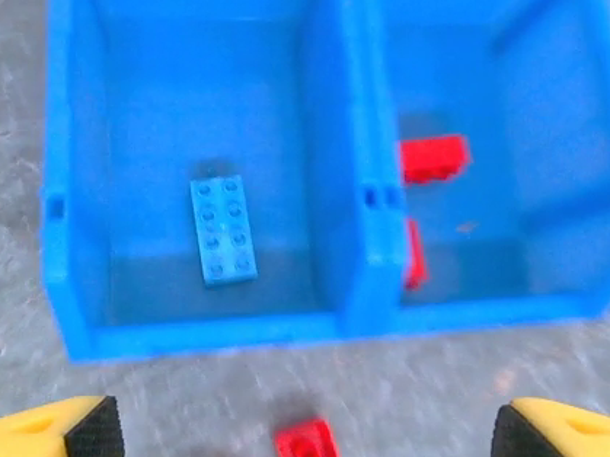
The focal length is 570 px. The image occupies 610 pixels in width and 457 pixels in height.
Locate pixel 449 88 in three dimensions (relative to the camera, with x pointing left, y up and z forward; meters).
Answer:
(-0.105, 0.102, 0.415)

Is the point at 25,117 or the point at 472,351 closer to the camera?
the point at 25,117

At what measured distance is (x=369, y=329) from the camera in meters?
0.312

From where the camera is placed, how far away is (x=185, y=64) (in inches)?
15.00

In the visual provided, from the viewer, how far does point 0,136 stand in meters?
0.353

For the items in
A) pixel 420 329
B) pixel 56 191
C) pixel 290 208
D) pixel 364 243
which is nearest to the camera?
pixel 56 191

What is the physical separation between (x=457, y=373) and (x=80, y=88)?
0.286 metres

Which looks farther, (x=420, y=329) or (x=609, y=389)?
(x=609, y=389)

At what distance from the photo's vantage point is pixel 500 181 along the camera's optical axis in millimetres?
407

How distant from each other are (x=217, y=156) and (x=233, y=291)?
8.9 centimetres

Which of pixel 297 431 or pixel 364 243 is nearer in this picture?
pixel 364 243

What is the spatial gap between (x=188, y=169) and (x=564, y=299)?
0.801ft

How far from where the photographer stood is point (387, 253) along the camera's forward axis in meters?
0.267

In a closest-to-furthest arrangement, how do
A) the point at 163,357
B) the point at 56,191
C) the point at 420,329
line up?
the point at 56,191 → the point at 420,329 → the point at 163,357

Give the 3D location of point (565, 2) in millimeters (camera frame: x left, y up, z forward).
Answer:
(-160, 139, 345)

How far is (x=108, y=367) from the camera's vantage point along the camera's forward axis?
0.340 m

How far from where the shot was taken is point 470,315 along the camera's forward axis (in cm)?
32.8

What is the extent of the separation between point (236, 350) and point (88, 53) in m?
0.193

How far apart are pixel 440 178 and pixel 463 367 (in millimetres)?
126

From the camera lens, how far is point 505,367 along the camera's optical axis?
38.6cm

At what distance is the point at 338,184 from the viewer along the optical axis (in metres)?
0.304

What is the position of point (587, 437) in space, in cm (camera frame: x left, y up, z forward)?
(-3.7, -2.7, 7.5)

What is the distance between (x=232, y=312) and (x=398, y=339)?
0.110 meters
